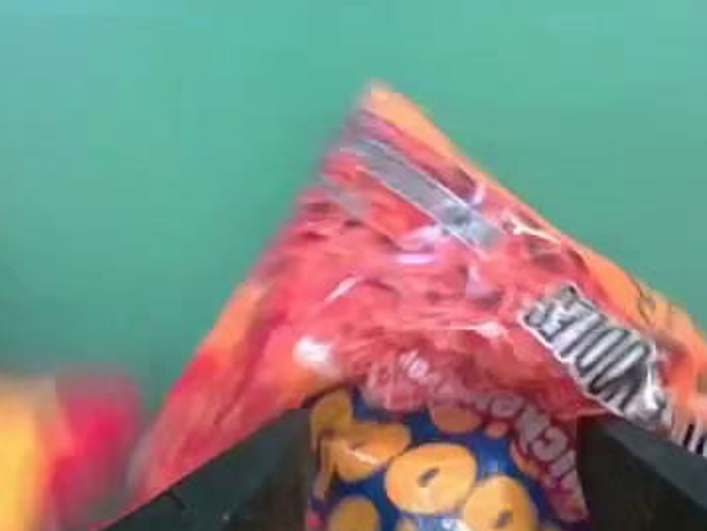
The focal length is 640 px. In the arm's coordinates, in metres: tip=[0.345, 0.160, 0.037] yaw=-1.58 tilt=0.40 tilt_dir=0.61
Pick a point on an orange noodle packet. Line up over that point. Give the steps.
Orange noodle packet: pixel (461, 358)
Spot straight below the gripper: (461, 448)
Error right in the picture ~ 0.001 m
Error up in the picture ~ 0.016 m
Picture right, in the arm's axes = (cos(yaw), sin(yaw)) = (cos(-1.58), sin(-1.58)) = (-0.009, -1.000)
Picture up, in the arm's axes = (-sin(yaw), cos(yaw)) = (1.000, -0.009)
Move = error right * picture right + error up * picture up = 0.001 * (-0.009, -1.000) + 0.016 * (1.000, -0.009) = (0.016, -0.001) m
Target = tip + move = (0.345, 0.160) + (0.016, -0.001) = (0.361, 0.159) m
Length of the move = sqrt(0.016**2 + (-0.001)**2) = 0.016 m
Lined up to begin with (within 0.02 m)? 0.016 < 0.02, so yes
